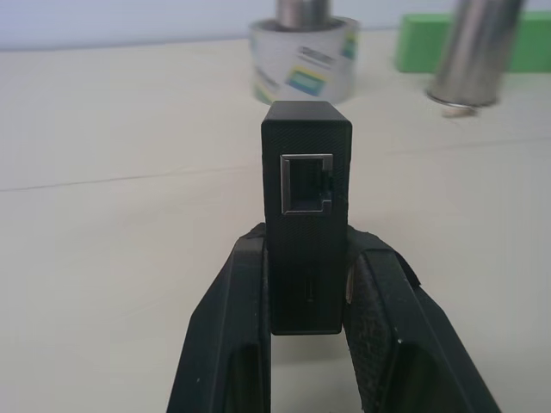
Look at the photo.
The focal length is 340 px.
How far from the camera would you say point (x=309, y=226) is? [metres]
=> 0.081 m
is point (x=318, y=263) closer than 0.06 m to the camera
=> nope
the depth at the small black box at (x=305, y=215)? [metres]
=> 0.081 m
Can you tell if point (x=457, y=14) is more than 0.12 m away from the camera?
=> yep
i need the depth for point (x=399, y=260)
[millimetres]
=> 75 mm
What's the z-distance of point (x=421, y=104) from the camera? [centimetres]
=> 33.3 cm
